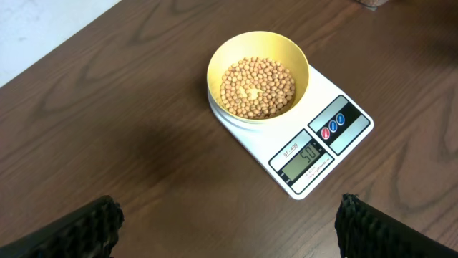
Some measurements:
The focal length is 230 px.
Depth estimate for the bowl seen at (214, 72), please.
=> Approximately 298mm.
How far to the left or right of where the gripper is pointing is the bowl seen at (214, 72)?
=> That's 21mm left.
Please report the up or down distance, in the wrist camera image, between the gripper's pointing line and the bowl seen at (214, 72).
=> It's 7mm up.
